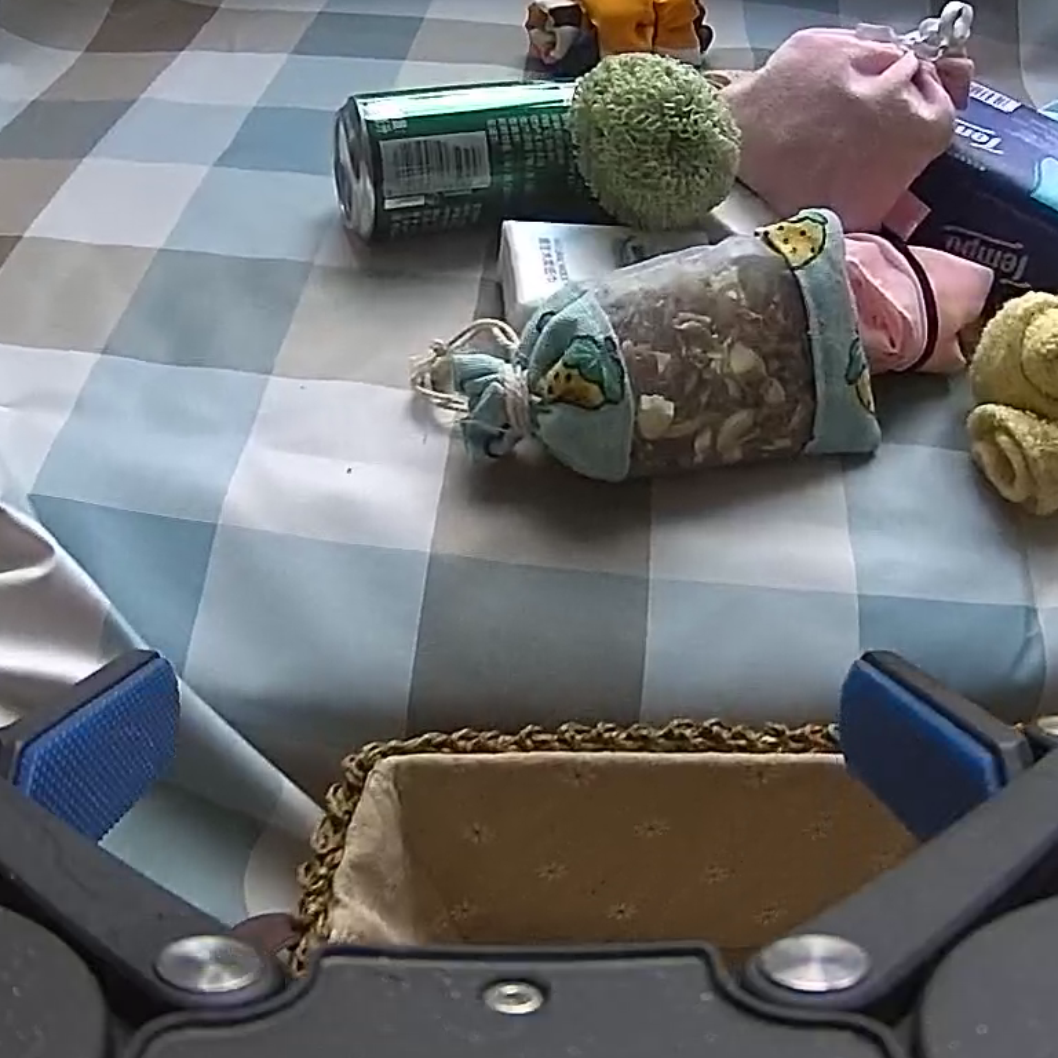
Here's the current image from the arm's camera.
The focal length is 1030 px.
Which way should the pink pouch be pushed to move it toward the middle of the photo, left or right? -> Left
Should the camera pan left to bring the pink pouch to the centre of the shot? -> No
